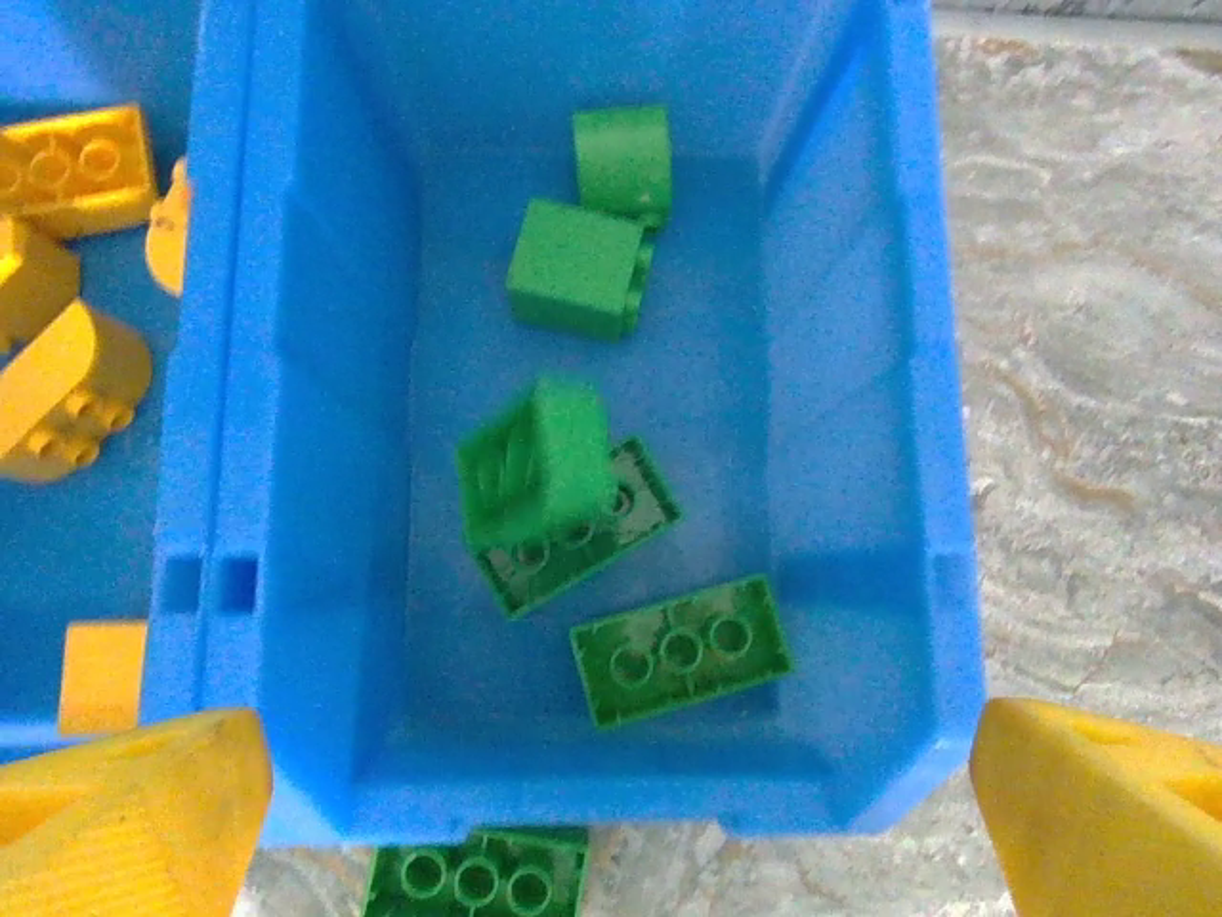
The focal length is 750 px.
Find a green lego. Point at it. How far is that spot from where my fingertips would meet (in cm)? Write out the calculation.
Where the fingertips would meet: at (622, 741), depth ≈ 9.3 cm
Green lego: at (652, 660), depth ≈ 22.9 cm
Forward = object depth − fingertip depth = 22.9 − 9.3 = 13.6 cm
Right of the fingertips ≈ 1.1 cm
Down from the fingertips ≈ 2.6 cm
Distance = √(forward² + right² + down²) = √(13.6² + 1.1² + 2.6²) = 13.9 cm
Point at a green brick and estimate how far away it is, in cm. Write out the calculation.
Location: (527, 574)
Opposite edges: (492, 582), (659, 476)
Size in pixels = √((659 − 492)² + (582 − 476)²) = 198 px
Real size ≈ 6.4 cm
Distance = focal length × real size ÷ size in pixels = 750 × 6.4 ÷ 198 = 24.2 cm
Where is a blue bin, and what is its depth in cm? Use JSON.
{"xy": [79, 539], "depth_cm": 24.8}
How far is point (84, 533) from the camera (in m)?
0.248
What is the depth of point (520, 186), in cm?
27.2
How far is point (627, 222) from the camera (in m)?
0.241
